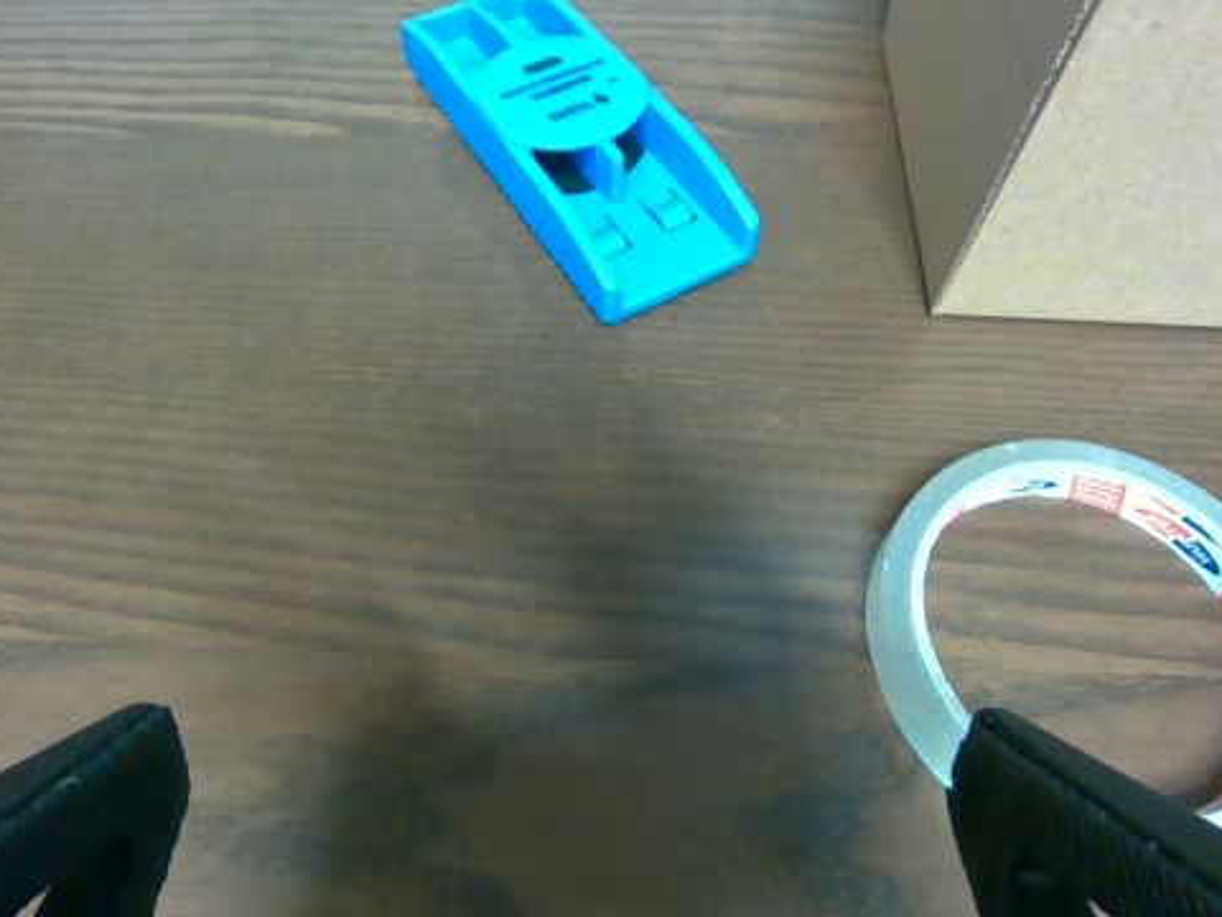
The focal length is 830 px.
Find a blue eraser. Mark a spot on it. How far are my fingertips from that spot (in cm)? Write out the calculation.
Where the fingertips would meet: pixel (552, 752), depth ~ 9.5 cm
Blue eraser: pixel (619, 187), depth ~ 24.3 cm
Ahead = object depth - fingertip depth = 24.3 - 9.5 = 14.8 cm
Right of the fingertips ~ 1.8 cm
Down from the fingertips ~ -11.4 cm
Distance = sqrt(ahead**2 + right**2 + down**2) = sqrt(14.8**2 + 1.8**2 + (-11.4)**2) = 18.8 cm
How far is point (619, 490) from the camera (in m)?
0.207
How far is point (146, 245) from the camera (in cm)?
25.8
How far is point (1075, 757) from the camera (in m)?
0.080
